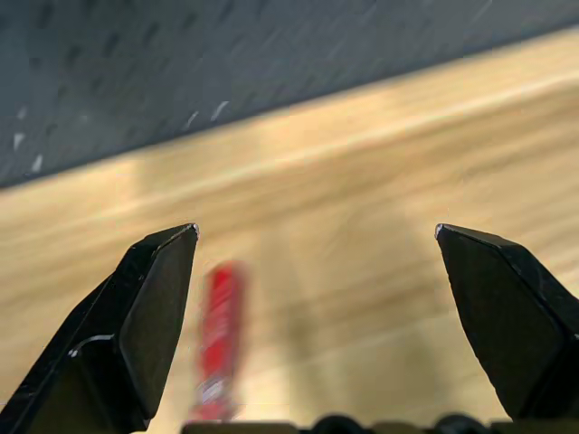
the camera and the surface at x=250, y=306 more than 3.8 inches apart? yes
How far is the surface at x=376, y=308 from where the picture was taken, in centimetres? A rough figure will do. about 20 centimetres
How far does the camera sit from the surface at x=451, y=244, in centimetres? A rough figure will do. about 10 centimetres
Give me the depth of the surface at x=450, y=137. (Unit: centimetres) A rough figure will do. about 26 centimetres
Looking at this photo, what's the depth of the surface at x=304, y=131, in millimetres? about 281 millimetres
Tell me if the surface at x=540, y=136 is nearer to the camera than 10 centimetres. no
